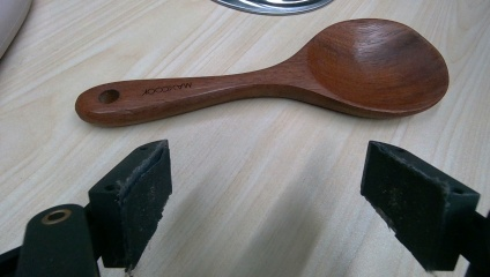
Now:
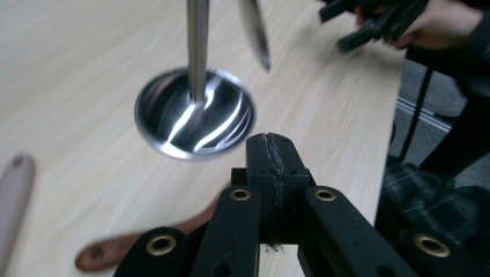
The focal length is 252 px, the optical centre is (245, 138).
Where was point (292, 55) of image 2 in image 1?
out of view
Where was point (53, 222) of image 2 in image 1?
[54, 61]
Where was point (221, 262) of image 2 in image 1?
on the gripper
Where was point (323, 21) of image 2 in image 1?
out of view
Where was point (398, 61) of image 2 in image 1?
out of view
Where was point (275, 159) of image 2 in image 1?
on the gripper
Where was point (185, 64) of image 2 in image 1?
out of view
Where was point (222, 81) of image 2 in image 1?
out of view
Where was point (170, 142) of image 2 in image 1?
out of view
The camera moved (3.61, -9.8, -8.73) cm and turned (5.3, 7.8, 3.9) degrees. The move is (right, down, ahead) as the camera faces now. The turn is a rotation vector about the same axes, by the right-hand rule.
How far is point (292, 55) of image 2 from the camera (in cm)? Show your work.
Same point in image 1: out of view, so can't triangulate
Depth by eye ≈ 41.0 cm
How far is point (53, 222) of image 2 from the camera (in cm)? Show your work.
Same point in image 1: (54, 61)
Lens distortion: small
Corrected for the turn = (54, 61) rotated by (-5.3, -7.8, -3.9) degrees = (-6, 94)
Disparity in y = 94 − 222 = -128 px
Pixels from centre = 94 − 138 = -44 px
Depth = (focal length × move down − pixels from centre × move ahead) / disparity = (252 × (-9.8) − (-44) × (-8.73)) / (-128) = (-2469.6 − 384.12) / (-128) = -2853.72 / (-128) = 22.3 cm
